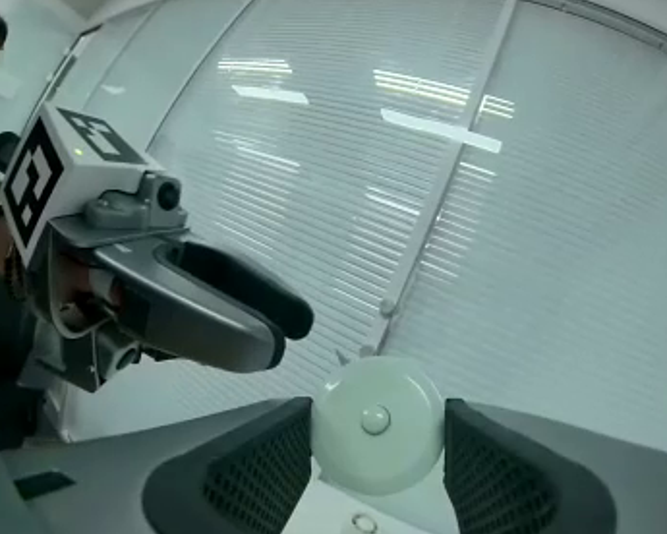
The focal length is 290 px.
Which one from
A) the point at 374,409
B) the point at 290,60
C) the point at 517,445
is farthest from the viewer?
the point at 290,60

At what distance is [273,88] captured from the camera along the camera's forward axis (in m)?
0.864

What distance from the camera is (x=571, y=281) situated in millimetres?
500

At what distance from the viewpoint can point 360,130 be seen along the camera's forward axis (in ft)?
2.381

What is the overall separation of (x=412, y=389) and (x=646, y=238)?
76.7cm

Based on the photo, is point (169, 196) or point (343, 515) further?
point (343, 515)

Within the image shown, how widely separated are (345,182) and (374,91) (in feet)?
0.957

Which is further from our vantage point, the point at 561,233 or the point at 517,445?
the point at 561,233

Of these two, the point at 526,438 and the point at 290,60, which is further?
the point at 290,60

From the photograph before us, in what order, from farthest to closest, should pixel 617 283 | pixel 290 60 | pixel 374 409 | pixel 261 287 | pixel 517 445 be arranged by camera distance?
pixel 290 60 → pixel 617 283 → pixel 261 287 → pixel 374 409 → pixel 517 445

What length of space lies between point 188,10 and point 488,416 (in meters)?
2.025

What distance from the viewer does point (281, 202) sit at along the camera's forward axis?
2.518ft

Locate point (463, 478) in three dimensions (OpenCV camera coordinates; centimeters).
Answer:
(4.0, 7.1, 7.9)

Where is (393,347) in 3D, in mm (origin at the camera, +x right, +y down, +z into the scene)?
(128, 177, 618)

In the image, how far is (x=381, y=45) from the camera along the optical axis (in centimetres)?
76.1

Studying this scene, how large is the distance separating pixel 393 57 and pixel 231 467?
0.971 metres

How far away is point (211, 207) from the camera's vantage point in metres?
0.851

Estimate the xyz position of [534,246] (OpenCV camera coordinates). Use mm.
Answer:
(433, -42, 540)

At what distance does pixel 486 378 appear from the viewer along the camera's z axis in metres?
0.535

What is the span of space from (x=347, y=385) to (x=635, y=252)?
29.52 inches

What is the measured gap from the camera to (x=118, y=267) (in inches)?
4.67

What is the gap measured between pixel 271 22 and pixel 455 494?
139.9 cm

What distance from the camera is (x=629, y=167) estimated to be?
0.472m
